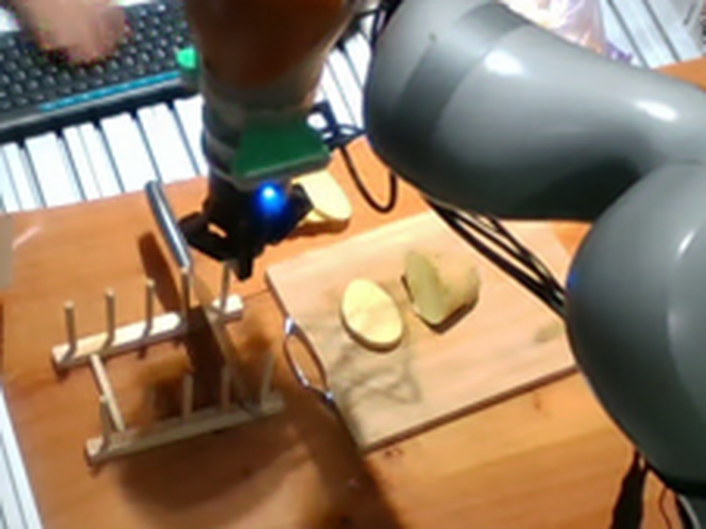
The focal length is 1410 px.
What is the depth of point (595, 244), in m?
0.85
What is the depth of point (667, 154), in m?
0.88
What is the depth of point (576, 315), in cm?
84.4
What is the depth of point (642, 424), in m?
0.85
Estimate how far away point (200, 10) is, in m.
1.01
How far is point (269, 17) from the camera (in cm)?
98.7
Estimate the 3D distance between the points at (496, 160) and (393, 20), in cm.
12.3
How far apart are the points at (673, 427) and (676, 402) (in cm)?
2.2
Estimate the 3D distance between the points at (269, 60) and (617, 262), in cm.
34.4
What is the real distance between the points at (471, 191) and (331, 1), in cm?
19.5
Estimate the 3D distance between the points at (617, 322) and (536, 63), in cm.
18.9
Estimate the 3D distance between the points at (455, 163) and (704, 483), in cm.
25.7
